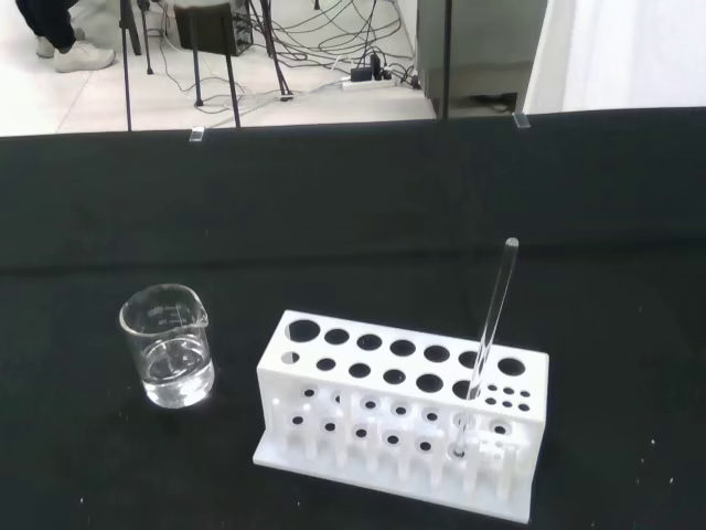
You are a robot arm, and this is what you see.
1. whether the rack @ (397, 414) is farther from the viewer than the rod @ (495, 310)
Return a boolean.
True
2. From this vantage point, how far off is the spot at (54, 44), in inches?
120.5 in
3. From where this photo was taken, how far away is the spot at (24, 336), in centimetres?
70.2 cm
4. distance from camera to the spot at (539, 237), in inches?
32.1 in
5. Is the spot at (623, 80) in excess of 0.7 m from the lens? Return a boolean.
True
